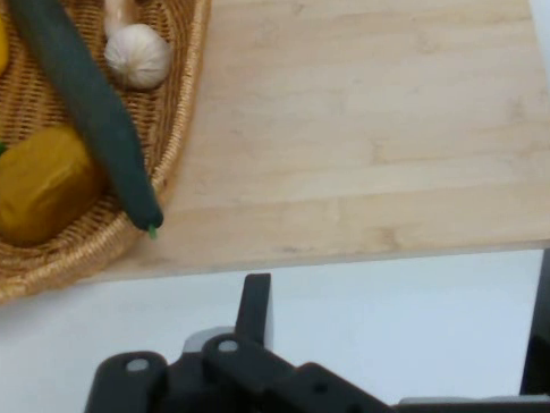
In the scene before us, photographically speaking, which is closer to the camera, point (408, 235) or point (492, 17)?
point (408, 235)

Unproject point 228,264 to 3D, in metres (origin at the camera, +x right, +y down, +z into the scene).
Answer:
(-0.034, 0.043, 0.502)

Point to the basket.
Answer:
[179,87]

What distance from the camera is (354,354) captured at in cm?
47.3

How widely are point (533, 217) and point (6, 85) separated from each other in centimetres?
43.7

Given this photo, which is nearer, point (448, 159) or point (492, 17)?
point (448, 159)

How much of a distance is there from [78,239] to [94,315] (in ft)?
0.189

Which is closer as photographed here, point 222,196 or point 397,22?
point 222,196

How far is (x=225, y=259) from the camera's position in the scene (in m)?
0.503

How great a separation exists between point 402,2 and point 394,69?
0.069m

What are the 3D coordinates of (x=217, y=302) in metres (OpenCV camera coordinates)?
(-0.042, 0.069, 0.498)

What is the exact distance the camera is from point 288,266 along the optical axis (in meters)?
0.501

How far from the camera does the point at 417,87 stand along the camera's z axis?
1.790 feet

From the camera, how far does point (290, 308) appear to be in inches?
19.34

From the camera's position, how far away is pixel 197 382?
13.0 centimetres

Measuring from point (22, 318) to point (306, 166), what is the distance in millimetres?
237

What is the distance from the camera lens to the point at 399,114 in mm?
537

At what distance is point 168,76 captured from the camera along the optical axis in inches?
22.20
